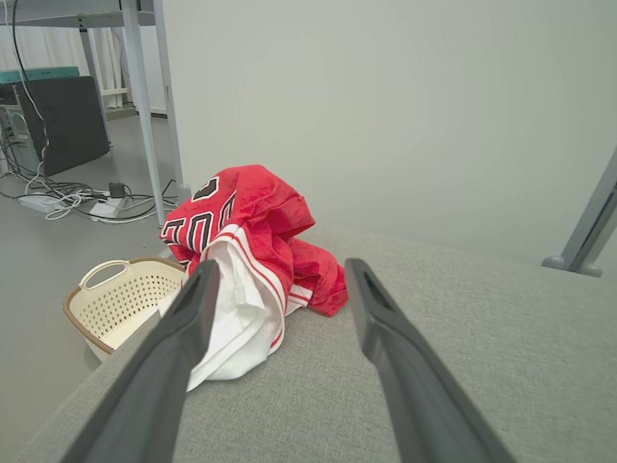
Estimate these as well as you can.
the spot at pixel (438, 60) depth estimate: 62.0 centimetres.
the spot at pixel (485, 18) depth: 57.1 centimetres.
viewer distance to the spot at pixel (166, 405): 5.9 centimetres.
